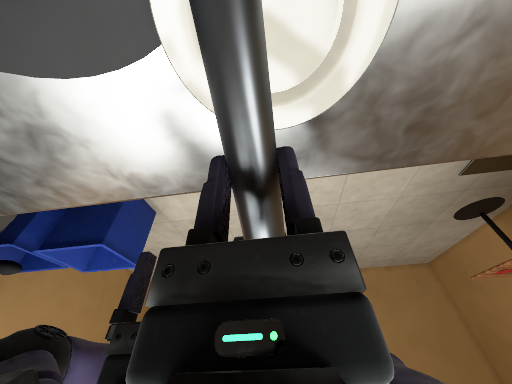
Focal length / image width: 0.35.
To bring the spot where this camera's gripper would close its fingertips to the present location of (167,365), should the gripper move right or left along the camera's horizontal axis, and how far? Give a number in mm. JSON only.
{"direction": "left", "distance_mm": 21}

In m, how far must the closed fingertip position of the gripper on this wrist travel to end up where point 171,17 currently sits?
0.184

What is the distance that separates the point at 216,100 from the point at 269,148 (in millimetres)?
36

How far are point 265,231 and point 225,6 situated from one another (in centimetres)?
11.3

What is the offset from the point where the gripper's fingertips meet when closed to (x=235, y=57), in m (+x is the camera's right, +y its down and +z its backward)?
(-0.007, -0.037, 0.044)

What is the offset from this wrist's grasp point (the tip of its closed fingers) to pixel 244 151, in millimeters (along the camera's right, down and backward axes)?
(-4, -1, 25)

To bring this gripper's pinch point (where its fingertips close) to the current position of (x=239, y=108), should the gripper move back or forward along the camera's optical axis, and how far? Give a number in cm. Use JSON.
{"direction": "back", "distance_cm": 3.5}

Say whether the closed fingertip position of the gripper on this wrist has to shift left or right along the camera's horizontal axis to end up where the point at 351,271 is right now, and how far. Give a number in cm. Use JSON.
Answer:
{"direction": "right", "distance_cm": 3.1}

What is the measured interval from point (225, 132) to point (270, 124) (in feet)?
0.080

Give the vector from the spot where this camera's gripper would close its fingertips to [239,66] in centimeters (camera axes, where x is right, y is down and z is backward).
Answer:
(-0.5, -3.5, 4.3)

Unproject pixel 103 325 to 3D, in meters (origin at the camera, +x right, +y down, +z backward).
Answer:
(-2.043, 1.789, -2.635)

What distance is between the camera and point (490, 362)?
2560 millimetres

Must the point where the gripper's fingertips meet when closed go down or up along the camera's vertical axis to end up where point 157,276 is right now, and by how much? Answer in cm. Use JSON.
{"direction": "down", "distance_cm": 5.0}

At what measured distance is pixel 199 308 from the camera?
0.059 m

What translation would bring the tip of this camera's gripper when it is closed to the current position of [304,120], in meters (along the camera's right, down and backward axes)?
(0.071, -0.082, -0.153)

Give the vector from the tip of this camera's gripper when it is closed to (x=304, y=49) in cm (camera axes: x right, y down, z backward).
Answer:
(5.8, -14.6, -10.1)

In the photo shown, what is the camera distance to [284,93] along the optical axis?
0.865ft

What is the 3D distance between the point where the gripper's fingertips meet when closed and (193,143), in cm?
23.2

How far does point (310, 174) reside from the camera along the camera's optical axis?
394 mm

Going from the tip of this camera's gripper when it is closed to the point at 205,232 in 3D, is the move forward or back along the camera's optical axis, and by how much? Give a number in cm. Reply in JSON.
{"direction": "back", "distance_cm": 4.4}
